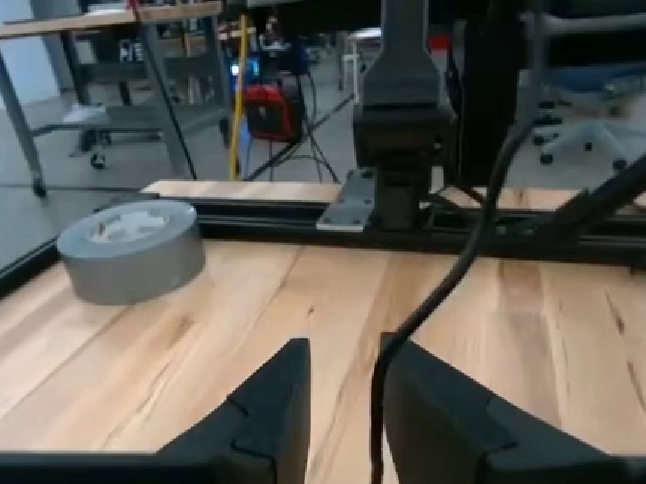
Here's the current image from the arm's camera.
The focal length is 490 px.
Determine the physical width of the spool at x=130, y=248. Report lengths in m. 0.125 metres.
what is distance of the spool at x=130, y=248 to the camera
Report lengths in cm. 43.6 centimetres.
